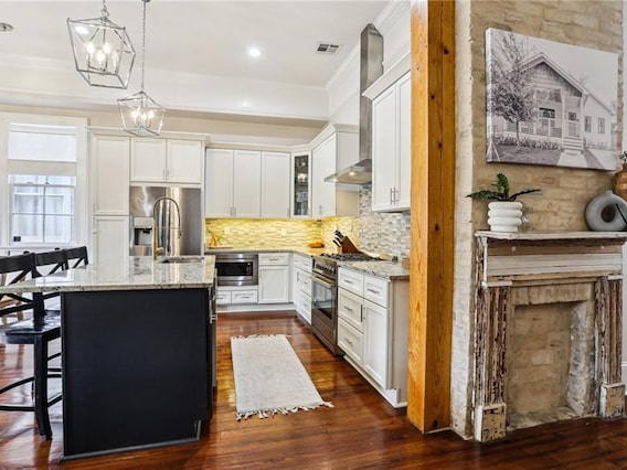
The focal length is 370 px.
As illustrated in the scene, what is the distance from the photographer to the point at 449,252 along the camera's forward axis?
7.72ft

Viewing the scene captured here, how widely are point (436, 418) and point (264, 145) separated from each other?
15.8 ft

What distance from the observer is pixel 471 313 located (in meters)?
2.24

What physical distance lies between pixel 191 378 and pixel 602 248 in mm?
2831

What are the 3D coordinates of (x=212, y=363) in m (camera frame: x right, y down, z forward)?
(-0.70, 0.90, 2.57)

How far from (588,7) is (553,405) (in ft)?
9.06

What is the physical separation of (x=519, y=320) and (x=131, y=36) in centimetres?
508

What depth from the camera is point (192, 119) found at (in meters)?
5.92

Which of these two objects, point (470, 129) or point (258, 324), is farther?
point (258, 324)

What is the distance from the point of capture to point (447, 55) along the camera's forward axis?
234 centimetres

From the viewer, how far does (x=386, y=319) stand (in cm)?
264

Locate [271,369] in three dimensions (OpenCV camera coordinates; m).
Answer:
(-0.38, 1.20, 3.30)

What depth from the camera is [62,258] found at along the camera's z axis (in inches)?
116

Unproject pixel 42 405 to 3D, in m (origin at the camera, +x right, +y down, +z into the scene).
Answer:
(-1.58, 1.00, 2.18)

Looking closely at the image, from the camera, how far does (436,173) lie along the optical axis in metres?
2.30

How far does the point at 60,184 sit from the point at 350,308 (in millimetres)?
4901

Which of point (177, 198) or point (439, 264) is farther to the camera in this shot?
point (177, 198)

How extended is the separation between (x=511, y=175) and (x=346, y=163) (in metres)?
2.62

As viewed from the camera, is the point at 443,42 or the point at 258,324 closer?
the point at 443,42

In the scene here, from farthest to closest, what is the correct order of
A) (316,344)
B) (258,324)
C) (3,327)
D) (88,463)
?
(258,324), (316,344), (3,327), (88,463)

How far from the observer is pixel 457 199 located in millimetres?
2344

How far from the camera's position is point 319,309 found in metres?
4.21

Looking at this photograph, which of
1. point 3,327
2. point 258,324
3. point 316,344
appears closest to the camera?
point 3,327
